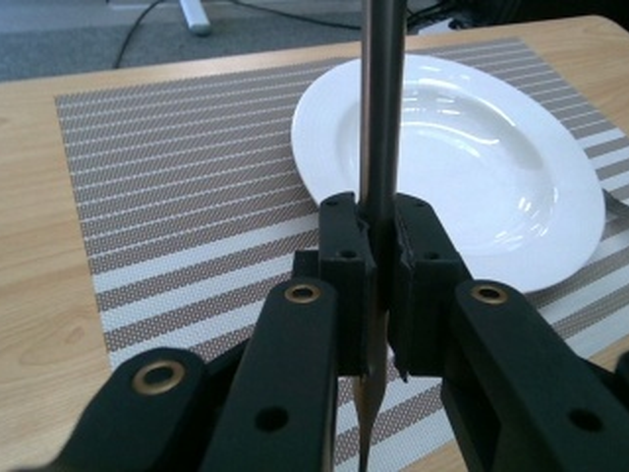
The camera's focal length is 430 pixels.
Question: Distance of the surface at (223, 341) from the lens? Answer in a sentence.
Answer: The camera sees the surface at (223, 341) at a depth of 0.221 metres.

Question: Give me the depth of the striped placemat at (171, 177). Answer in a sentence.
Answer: From the lens, the striped placemat at (171, 177) is about 0.278 metres away.

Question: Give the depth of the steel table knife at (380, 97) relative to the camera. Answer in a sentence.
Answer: Measured from the camera, the steel table knife at (380, 97) is 0.086 metres away.

